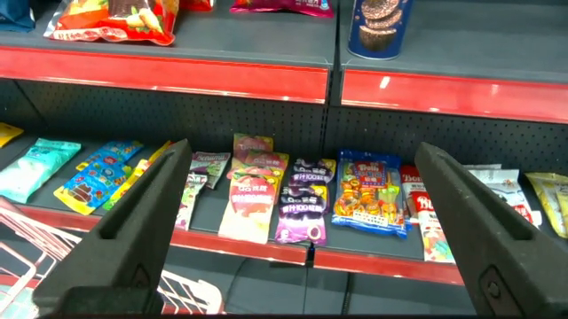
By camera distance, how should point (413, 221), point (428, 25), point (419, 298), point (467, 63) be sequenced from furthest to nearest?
point (419, 298) > point (413, 221) > point (428, 25) > point (467, 63)

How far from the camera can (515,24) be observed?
1.375 ft

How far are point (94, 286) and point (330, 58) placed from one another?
311mm

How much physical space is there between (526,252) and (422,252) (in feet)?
1.956

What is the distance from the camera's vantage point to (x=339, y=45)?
0.374 metres

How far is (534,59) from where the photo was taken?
32.4cm

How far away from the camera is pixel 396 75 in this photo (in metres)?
0.308

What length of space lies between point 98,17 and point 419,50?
399mm

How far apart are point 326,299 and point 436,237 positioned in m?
0.461

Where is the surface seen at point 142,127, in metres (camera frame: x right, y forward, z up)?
(-0.404, 0.809, 0.106)

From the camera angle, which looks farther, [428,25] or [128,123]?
[128,123]

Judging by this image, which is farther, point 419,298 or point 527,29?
point 419,298

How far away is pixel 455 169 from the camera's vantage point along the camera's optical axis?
0.348ft

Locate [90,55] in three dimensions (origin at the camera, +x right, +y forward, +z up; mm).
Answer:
(-244, 356, 137)

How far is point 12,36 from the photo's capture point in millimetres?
386

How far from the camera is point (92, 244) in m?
0.074

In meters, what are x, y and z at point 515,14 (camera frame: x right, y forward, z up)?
(0.363, 0.458, 0.239)

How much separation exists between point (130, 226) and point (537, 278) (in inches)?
4.05

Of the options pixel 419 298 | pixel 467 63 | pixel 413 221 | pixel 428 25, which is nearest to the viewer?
pixel 467 63

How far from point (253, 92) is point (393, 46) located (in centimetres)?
16.7

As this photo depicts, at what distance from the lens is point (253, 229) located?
0.625 meters

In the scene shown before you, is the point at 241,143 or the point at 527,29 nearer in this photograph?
the point at 527,29

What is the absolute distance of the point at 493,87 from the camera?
11.83 inches
